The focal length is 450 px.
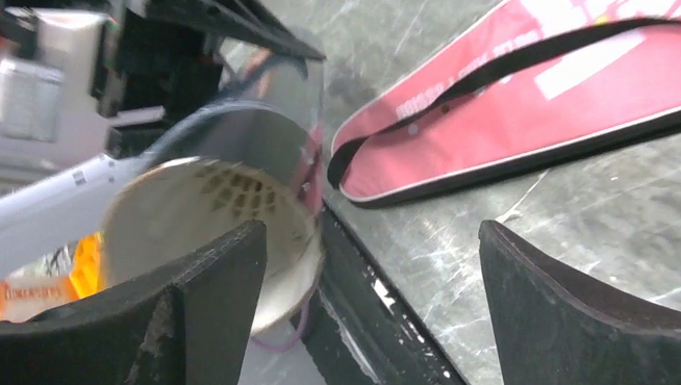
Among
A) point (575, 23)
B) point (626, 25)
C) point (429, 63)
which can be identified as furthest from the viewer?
point (429, 63)

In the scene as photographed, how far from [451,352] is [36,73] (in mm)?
355

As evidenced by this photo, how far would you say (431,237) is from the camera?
16.66 inches

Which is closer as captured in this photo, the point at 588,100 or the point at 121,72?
the point at 121,72

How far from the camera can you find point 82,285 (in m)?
0.80

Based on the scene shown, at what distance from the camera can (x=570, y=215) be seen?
1.132ft

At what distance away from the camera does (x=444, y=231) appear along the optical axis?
415 millimetres

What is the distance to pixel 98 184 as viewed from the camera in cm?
43.7

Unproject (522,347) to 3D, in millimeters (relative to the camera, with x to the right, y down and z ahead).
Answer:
(41, 35, 99)

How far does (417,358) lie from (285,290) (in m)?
0.29

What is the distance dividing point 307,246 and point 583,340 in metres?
0.11

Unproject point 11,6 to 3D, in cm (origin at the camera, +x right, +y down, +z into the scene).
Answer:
(-21.3, -12.1, 31.0)

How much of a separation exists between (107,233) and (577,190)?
32.6cm

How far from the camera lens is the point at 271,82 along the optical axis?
256 millimetres

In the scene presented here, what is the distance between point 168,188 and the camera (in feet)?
0.51

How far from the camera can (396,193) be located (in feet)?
1.41

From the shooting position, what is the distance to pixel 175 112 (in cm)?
33.5

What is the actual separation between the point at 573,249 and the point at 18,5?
16.89 inches

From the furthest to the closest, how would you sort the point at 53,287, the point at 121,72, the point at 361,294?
the point at 53,287, the point at 361,294, the point at 121,72

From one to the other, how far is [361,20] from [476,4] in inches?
5.72

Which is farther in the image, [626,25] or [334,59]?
[334,59]

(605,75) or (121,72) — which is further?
(605,75)

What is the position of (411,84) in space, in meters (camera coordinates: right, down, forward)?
(0.072, -0.108, 0.442)
